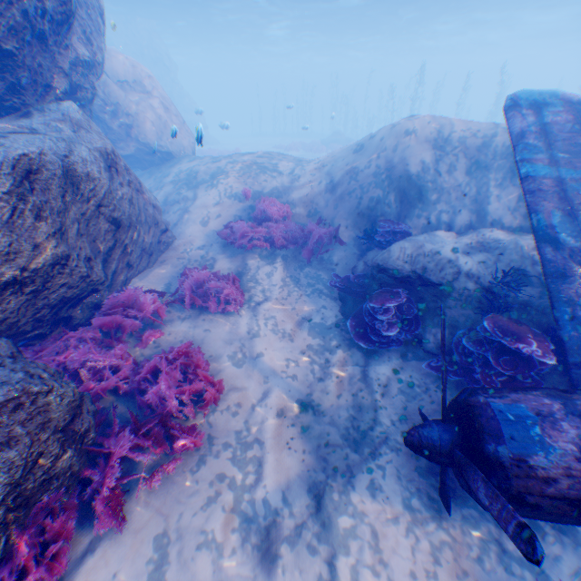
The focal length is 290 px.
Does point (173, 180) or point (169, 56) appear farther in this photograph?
point (169, 56)

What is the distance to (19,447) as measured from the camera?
2.74 metres

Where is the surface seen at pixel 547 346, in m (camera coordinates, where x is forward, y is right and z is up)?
(4.36, 3.86, -0.84)

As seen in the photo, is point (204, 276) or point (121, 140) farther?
point (121, 140)

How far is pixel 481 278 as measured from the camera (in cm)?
566

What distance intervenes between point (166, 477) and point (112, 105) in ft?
46.6

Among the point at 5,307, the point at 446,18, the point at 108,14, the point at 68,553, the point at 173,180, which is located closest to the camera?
the point at 68,553

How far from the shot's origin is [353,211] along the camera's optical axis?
8.81 metres

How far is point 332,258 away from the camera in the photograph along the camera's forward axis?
8.32 m

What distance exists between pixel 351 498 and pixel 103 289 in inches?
216

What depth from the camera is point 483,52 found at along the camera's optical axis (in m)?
53.0

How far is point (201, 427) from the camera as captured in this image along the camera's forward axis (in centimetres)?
434

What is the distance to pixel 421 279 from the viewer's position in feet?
20.5

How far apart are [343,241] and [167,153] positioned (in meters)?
10.5

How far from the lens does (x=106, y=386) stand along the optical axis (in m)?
4.23

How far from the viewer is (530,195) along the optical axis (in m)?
5.14

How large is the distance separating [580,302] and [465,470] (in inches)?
133

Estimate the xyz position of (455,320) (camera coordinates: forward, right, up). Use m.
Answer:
(5.77, 3.27, -0.60)

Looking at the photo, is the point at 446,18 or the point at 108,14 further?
the point at 446,18

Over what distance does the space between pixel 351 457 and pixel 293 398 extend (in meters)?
1.27

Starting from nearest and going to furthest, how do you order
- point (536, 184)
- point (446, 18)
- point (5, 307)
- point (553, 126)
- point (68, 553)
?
point (68, 553) → point (5, 307) → point (536, 184) → point (553, 126) → point (446, 18)

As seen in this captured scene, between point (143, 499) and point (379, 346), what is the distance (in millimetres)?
4435

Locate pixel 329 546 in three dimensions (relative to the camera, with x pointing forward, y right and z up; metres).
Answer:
(3.34, 0.44, -2.94)
